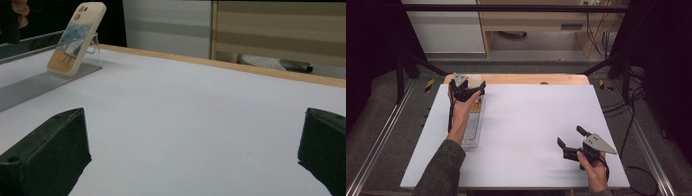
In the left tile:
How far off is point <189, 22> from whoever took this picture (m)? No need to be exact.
1.56 metres
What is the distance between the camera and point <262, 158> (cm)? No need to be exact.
23 centimetres
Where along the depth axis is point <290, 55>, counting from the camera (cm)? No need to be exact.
136 centimetres
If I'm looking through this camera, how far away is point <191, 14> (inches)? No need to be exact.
60 inches
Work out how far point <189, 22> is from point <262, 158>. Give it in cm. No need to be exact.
145 centimetres
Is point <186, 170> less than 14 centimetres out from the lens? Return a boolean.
False
